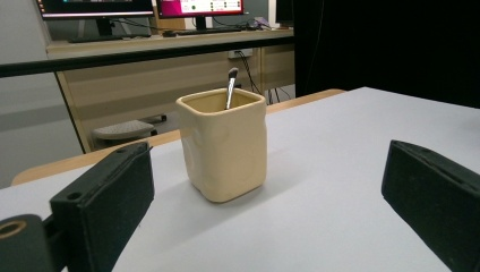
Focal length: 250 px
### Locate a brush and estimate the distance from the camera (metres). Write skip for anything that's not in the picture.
(230, 86), 0.304 m

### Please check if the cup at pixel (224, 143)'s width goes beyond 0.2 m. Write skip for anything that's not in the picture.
No.

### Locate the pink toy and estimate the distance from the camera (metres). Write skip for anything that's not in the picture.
skip

